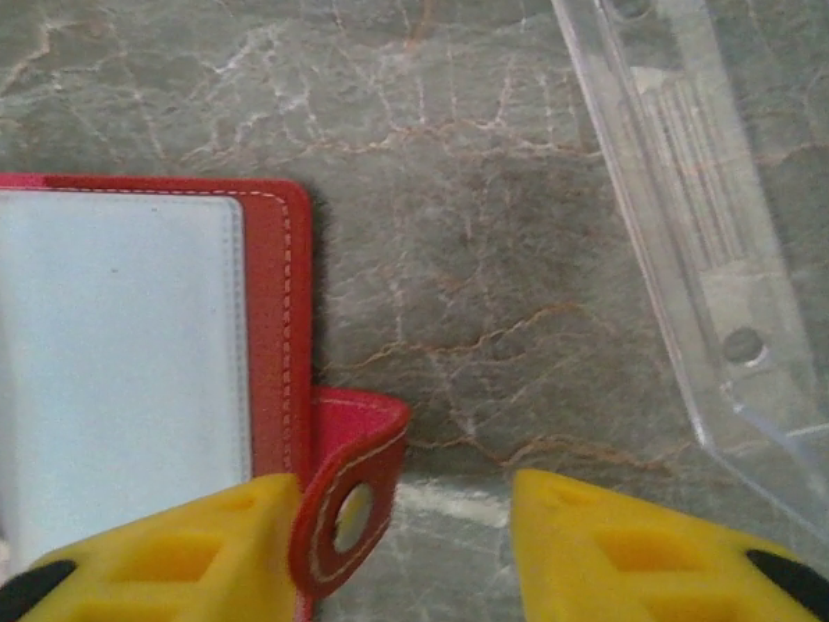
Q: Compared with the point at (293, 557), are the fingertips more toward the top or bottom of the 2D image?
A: Top.
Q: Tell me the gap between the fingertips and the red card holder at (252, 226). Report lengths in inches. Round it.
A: 2 in.
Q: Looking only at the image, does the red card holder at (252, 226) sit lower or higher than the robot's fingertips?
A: Higher.
